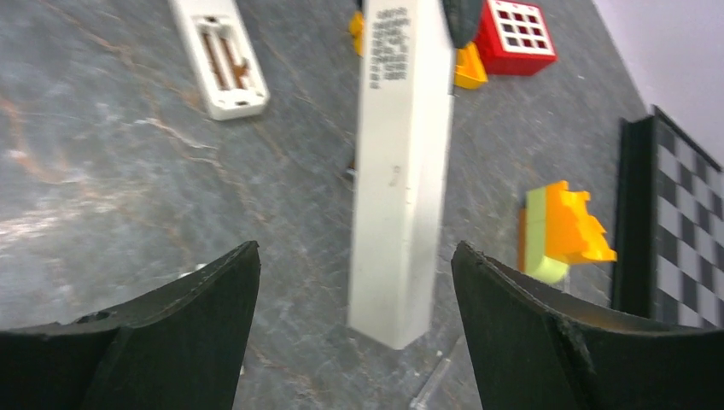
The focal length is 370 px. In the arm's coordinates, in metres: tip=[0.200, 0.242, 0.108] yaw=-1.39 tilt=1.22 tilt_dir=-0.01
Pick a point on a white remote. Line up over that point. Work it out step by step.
White remote: at (401, 171)
Spot straight below the gripper: (356, 247)
Error right in the image ≈ 0.004 m
Error up in the image ≈ 0.023 m
Image right, in the arm's axes = (cos(yaw), sin(yaw)) = (cos(-1.39), sin(-1.39)) = (0.180, -0.984)
Image up, in the arm's axes = (-sin(yaw), cos(yaw)) = (0.984, 0.180)
Move = error right × image right + error up × image up = 0.004 × (0.180, -0.984) + 0.023 × (0.984, 0.180) = (0.023, 0.000) m
Target = tip + move = (0.200, 0.242) + (0.023, 0.000) = (0.223, 0.242) m
Distance to move = √(0.023² + 0.000²) = 0.023 m
Lined up before the move (within 0.02 m)? 0.023 ≥ 0.02, so no
